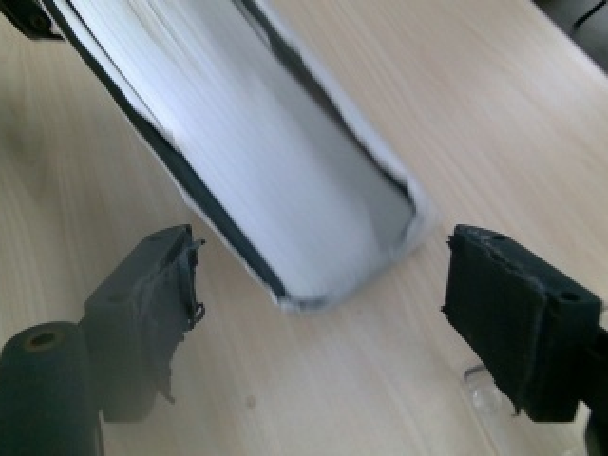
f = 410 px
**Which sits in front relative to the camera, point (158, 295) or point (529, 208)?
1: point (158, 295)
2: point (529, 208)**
1

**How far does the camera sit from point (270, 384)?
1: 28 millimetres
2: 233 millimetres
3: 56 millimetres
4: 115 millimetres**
2

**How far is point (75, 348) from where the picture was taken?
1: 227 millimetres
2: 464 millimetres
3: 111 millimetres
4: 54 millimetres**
4

